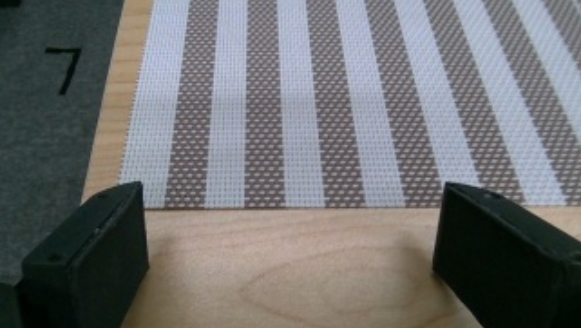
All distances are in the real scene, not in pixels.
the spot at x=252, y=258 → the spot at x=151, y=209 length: 32 millimetres
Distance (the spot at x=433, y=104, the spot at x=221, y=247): 82 millimetres
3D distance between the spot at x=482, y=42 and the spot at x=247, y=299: 121 millimetres
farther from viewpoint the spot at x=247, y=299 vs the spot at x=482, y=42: The spot at x=482, y=42
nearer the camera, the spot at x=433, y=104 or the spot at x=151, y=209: The spot at x=151, y=209
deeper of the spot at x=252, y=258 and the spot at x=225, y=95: The spot at x=225, y=95
